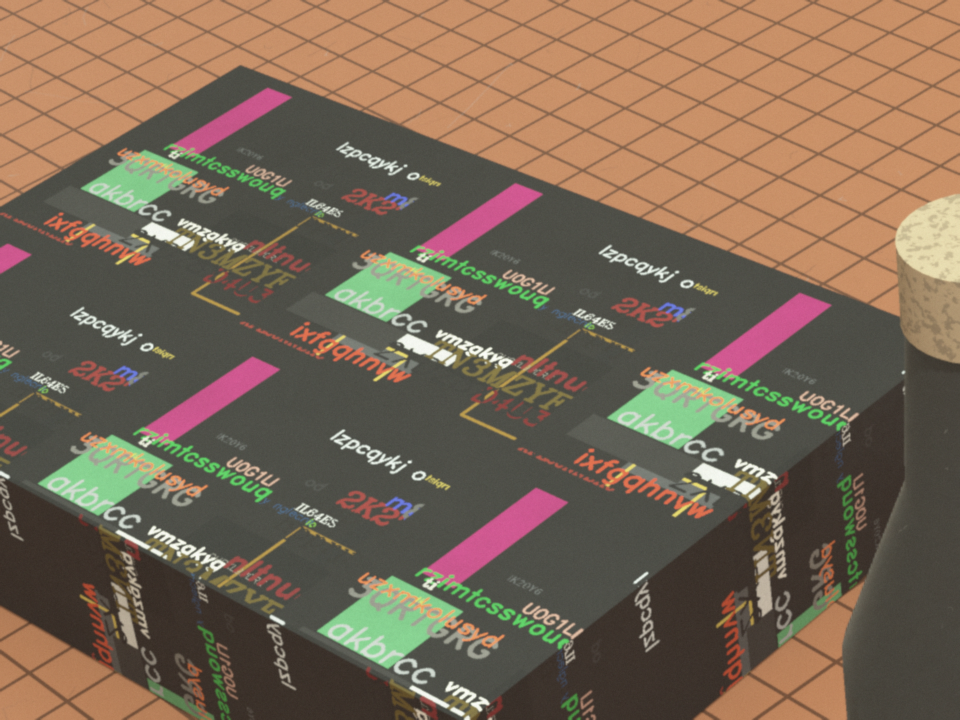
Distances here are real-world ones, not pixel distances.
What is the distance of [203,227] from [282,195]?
2.6 centimetres

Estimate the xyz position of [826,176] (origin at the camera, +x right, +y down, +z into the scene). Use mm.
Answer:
(110, -58, 1040)

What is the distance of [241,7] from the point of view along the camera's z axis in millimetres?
1184

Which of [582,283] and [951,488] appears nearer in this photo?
[951,488]

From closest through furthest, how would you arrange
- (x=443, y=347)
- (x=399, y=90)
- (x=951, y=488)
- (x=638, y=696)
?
(x=951, y=488), (x=638, y=696), (x=443, y=347), (x=399, y=90)

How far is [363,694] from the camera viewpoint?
0.788 meters

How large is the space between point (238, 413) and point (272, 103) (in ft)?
0.545

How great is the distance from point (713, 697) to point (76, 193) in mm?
269

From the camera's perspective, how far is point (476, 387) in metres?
0.872

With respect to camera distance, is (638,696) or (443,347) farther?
(443,347)

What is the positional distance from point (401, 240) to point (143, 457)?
0.379ft

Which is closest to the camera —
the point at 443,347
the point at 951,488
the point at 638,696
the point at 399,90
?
the point at 951,488

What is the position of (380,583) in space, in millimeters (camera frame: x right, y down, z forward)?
(-24, 55, 807)

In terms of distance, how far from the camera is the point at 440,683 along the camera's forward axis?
2.535ft

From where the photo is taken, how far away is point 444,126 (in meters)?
1.095

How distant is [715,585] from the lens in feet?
2.687

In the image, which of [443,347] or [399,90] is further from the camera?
[399,90]

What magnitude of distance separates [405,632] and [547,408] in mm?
95

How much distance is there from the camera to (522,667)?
77.4 centimetres

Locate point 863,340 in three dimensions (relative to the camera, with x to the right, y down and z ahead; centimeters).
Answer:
(10.1, -0.5, 86.8)

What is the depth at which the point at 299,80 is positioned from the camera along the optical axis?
1134mm

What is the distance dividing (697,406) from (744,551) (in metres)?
0.047

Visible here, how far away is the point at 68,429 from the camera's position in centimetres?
87.9
